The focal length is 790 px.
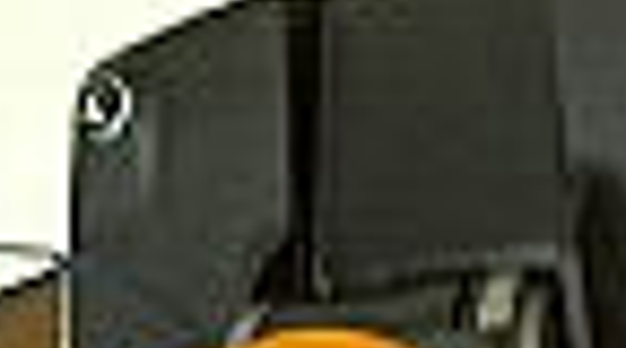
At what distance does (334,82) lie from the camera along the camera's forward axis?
0.586 m

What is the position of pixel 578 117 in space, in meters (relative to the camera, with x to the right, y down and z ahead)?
(0.146, -0.031, 0.425)

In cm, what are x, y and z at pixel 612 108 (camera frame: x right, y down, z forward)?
(16.3, -3.5, 41.6)

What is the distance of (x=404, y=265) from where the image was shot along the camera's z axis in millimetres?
508

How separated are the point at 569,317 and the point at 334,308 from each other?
121mm

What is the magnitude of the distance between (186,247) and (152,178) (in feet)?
0.230

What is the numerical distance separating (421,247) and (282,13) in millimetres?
204

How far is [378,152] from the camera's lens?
0.545 meters

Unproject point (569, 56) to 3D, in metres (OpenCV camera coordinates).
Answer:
(0.145, -0.066, 0.437)

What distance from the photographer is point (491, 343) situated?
1.093 feet

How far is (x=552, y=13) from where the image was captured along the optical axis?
17.71 inches

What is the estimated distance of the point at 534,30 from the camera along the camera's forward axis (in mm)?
490

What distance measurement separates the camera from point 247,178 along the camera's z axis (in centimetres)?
56.4

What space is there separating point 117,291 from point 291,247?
16.7cm

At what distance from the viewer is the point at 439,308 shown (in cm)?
36.3

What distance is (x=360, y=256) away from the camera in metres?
0.531
